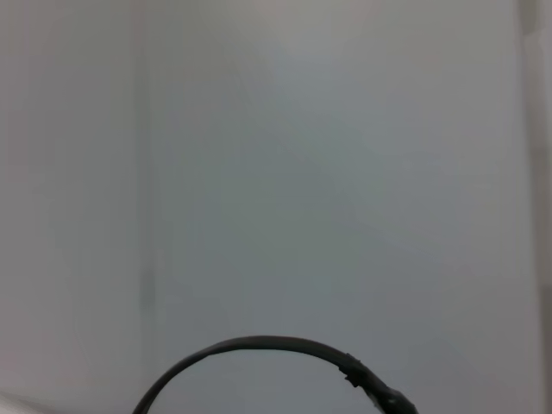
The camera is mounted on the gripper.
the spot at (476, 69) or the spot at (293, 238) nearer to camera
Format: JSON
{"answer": "spot at (476, 69)"}

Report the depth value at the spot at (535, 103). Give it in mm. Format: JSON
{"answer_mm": 372}

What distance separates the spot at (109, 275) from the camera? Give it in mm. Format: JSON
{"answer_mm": 583}

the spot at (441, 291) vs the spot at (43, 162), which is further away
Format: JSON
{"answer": "spot at (43, 162)"}

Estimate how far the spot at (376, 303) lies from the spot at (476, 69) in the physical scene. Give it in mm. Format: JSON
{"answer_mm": 195}

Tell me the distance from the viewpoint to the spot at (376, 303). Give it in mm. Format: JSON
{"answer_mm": 423}

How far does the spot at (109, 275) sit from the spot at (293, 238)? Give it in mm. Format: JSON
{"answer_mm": 238}

